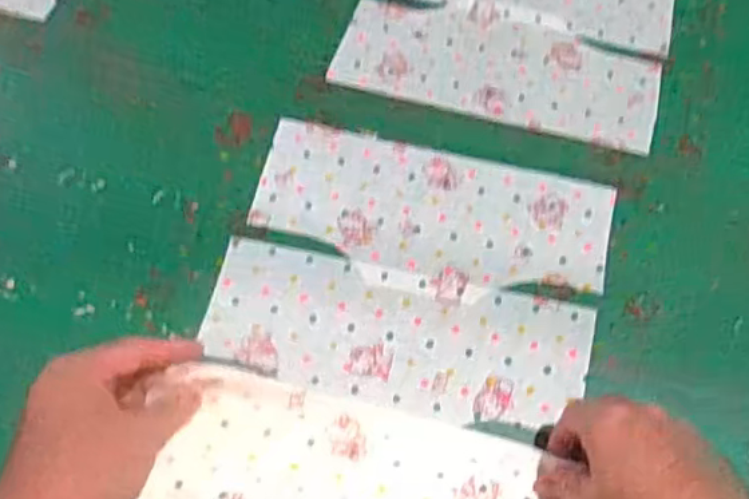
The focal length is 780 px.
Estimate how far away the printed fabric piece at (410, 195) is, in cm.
62.0
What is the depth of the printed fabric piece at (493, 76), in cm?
69.5
